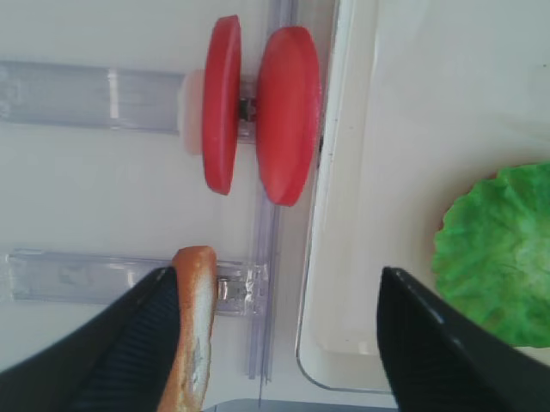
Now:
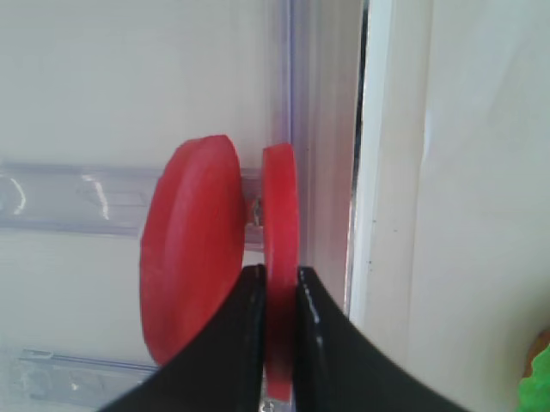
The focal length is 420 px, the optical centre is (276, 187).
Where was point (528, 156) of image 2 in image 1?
[441, 71]
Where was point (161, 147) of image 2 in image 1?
[173, 52]
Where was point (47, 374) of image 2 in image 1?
[36, 271]
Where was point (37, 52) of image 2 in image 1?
out of view
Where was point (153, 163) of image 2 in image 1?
[164, 66]
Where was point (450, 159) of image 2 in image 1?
[391, 72]
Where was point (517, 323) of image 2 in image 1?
[432, 202]
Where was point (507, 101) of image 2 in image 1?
[428, 30]
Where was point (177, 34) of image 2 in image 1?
out of view
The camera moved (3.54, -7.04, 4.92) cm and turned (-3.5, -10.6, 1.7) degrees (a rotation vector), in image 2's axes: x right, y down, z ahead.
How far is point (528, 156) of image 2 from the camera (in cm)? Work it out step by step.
Match in image 1: (441, 71)
Lens distortion: small
Without the rotation = (441, 71) rotated by (3.5, 10.6, -1.7) degrees = (539, 23)
Shift in y = 23 - 156 = -133 px
Pixels from centre = 23 - 187 = -164 px
Depth = (focal length * move down - pixels from centre * move ahead) / shift = (420 * (-7.04) - (-164) * 4.92) / (-133) = (-2956.8 - (-806.88)) / (-133) = -2149.92 / (-133) = 16.2 cm
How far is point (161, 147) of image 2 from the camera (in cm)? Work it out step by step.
Match in image 1: (173, 52)
Lens distortion: small
Without the rotation = (173, 52) rotated by (3.5, 10.6, -1.7) degrees = (247, 29)
Shift in y = 29 - 147 = -118 px
Pixels from centre = 29 - 187 = -158 px
Depth = (focal length * move down - pixels from centre * move ahead) / shift = (420 * (-7.04) - (-158) * 4.92) / (-118) = (-2956.8 - (-777.36)) / (-118) = -2179.44 / (-118) = 18.5 cm
